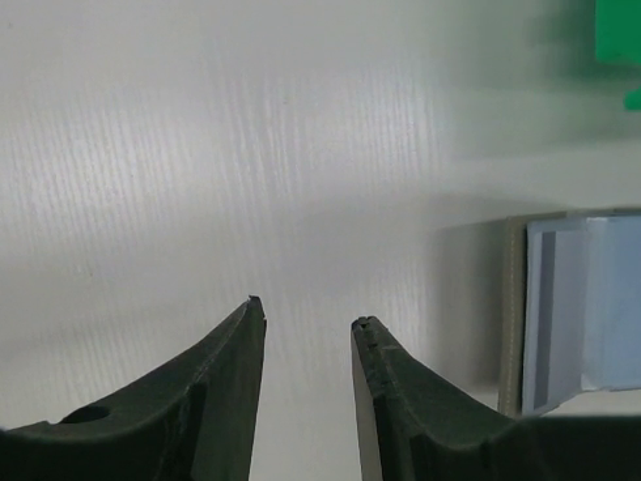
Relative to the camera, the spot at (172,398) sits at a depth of 3.3 in.
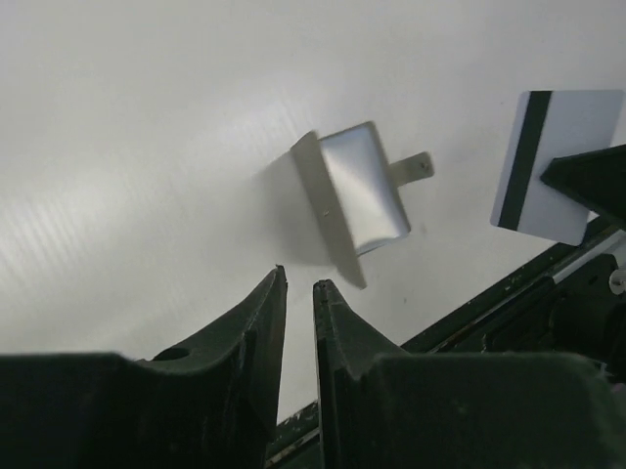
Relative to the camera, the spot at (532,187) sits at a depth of 9.1 in.
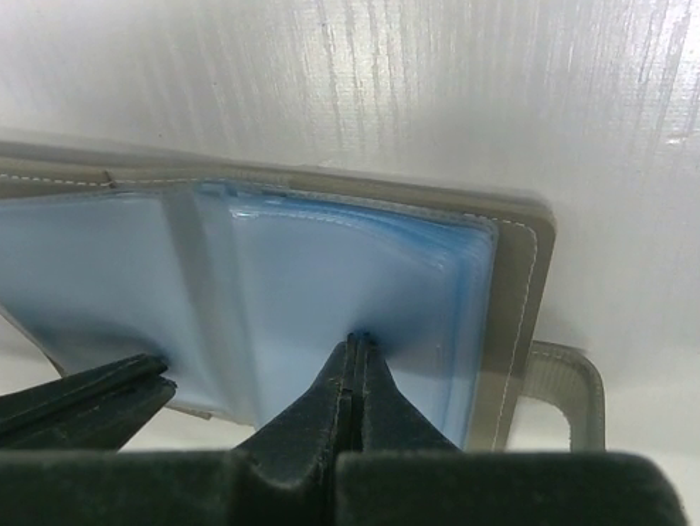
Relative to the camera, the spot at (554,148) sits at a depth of 4.1 in.
